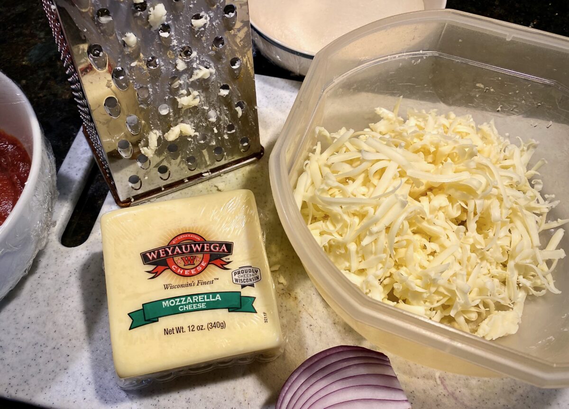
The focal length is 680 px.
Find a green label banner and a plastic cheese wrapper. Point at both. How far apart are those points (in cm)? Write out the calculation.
Green label banner: at (191, 306), depth ≈ 35.8 cm
Plastic cheese wrapper: at (188, 287), depth ≈ 36.4 cm
Gap in the image plane ≈ 0.9 cm
Depth gap = 36.4 - 35.8 = 0.6 cm
Total distance = √(gap in the image plane² + depth gap²) = √(0.9² + 0.6²) = 1.1 cm
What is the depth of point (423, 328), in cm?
31.7
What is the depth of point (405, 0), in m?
0.514
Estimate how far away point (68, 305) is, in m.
0.396
